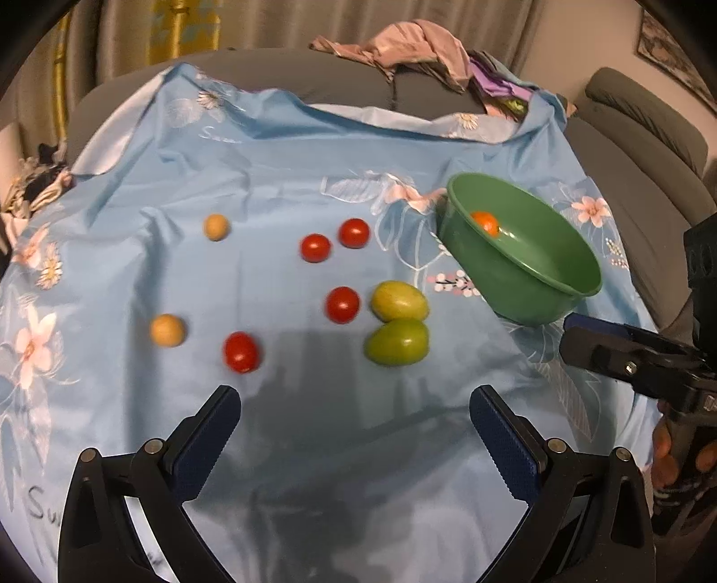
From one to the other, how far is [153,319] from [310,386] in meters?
0.138

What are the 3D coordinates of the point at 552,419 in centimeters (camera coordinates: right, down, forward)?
(14.4, 8.3, 15.4)

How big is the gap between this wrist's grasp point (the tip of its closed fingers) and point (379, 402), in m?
0.060

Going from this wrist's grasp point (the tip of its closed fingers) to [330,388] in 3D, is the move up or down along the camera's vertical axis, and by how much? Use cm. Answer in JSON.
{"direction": "down", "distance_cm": 2.0}

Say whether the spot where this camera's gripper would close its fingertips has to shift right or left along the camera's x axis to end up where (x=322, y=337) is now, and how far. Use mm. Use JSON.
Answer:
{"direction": "left", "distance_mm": 26}

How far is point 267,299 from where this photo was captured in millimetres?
220

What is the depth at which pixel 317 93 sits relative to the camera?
0.435m

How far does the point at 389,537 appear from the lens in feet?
0.392

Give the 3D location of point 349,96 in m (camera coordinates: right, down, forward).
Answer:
(-0.017, -0.448, 0.462)

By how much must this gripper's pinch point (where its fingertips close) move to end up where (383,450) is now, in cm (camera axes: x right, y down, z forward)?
(1.6, 5.0, 1.7)

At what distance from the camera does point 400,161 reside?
1.451 feet

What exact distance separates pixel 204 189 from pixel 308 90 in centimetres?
35.4

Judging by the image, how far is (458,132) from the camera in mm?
520

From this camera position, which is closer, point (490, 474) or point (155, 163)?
point (490, 474)

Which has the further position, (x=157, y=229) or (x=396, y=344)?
(x=157, y=229)

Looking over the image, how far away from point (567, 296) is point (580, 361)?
0.122 metres

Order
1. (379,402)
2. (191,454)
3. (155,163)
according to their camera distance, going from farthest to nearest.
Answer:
1. (155,163)
2. (379,402)
3. (191,454)

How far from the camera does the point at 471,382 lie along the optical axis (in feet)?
0.606

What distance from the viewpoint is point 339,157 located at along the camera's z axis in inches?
16.32

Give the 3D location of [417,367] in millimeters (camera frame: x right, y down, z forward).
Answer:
(45, 45, 201)

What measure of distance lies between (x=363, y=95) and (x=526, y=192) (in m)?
0.408

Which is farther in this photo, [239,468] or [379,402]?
[379,402]

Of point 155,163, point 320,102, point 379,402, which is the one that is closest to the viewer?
point 379,402

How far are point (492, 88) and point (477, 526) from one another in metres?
0.817

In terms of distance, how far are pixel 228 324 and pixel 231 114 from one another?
17.26 inches

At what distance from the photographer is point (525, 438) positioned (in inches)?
2.62

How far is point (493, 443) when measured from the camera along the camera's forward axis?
3.23 inches
